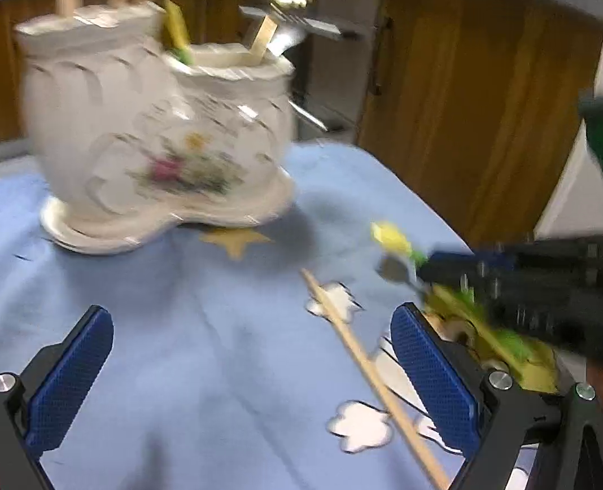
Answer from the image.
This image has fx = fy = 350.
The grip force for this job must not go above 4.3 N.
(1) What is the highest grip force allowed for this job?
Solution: The highest grip force allowed is 4.3 N.
(2) Do you think the spot at pixel (46, 337) or the spot at pixel (345, 46) is closer to the camera?
Solution: Of the spot at pixel (46, 337) and the spot at pixel (345, 46), nearest the camera position is the spot at pixel (46, 337).
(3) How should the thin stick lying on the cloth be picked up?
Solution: Close the jaws gently across its narrow sides near the middle, then lift it slowly.
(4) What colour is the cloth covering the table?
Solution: Light blue
(5) Tell me the distance between the camera and the spot at pixel (433, 30).
Solution: The distance between the lens and the spot at pixel (433, 30) is 44.5cm.
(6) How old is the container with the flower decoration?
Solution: I can't tell its age from the photo.
(7) Need to know how much deeper the white floral ceramic holder near (152, 126) is than the spot at pixel (12, 407).
Solution: Compared with the spot at pixel (12, 407), the white floral ceramic holder near (152, 126) is farther from the lens by 11.0cm.
(8) Okay, how far behind the spot at pixel (331, 358) does the spot at pixel (470, 4) sit?
Solution: The depth of the spot at pixel (470, 4) exceeds that of the spot at pixel (331, 358) by 18.9cm.
